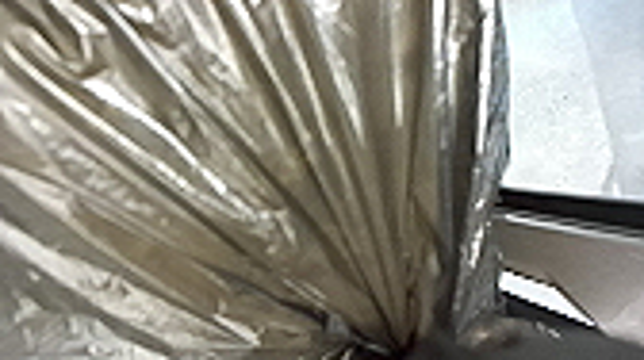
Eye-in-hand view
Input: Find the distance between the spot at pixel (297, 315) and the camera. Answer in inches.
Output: About 5.2 inches
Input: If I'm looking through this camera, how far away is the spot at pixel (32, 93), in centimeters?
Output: About 8.9 centimeters
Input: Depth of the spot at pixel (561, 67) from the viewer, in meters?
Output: About 1.225 meters
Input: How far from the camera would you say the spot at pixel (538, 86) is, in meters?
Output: About 1.182 meters
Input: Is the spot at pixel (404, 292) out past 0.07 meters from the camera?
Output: Yes
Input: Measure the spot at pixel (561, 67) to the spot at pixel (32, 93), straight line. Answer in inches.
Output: About 59.4 inches
